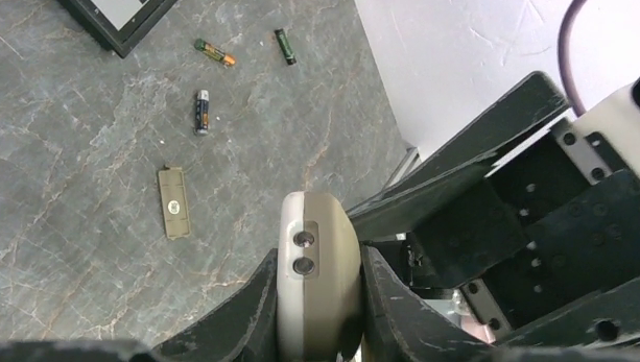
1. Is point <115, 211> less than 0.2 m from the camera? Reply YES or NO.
NO.
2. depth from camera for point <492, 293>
0.211 m.
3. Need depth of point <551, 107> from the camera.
0.191 m.
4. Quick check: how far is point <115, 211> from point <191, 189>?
0.075 m.
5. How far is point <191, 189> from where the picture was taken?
0.395 m.
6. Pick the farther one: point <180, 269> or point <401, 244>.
Point <401, 244>.
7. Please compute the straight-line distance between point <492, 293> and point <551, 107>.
0.089 m.
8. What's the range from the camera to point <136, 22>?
0.351 m.
